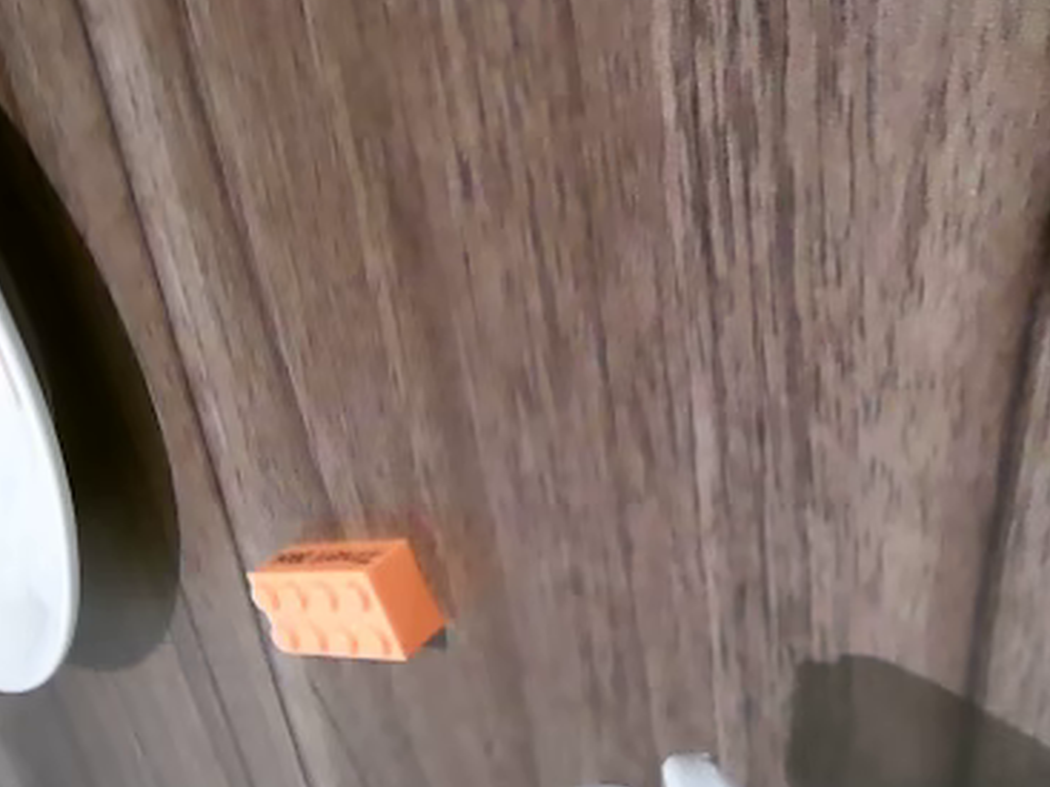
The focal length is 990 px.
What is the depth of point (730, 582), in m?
0.132
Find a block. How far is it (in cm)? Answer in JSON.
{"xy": [330, 596], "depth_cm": 16.7}
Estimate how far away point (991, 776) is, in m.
0.121
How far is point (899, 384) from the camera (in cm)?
10.7
